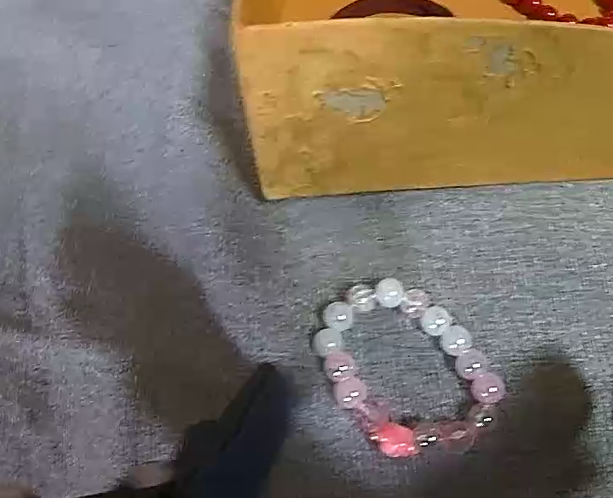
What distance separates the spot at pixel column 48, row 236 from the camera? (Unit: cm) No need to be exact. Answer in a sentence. It's about 16 cm away.
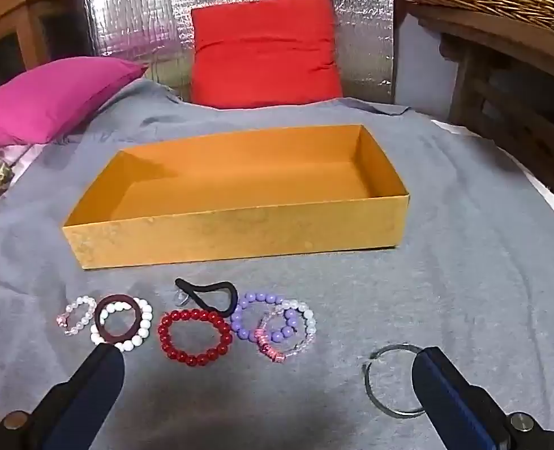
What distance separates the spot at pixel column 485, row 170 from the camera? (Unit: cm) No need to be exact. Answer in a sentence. It's about 48 cm away.
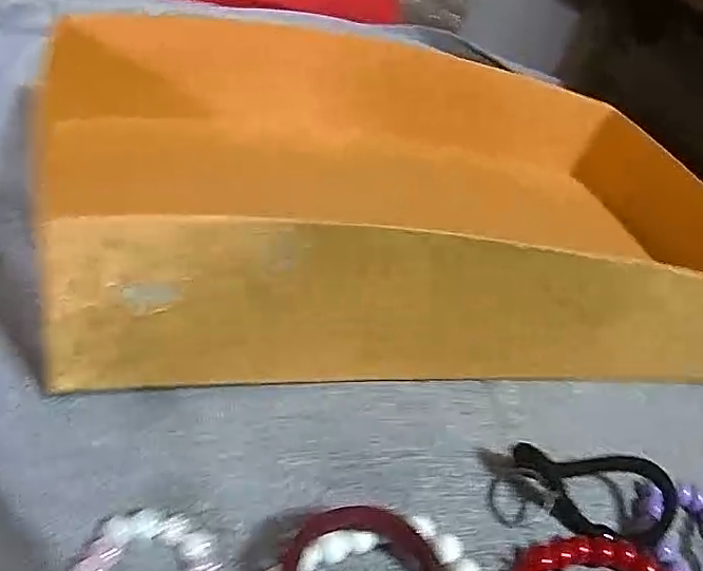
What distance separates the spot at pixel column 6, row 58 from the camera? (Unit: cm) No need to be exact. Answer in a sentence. It's about 37 cm away.
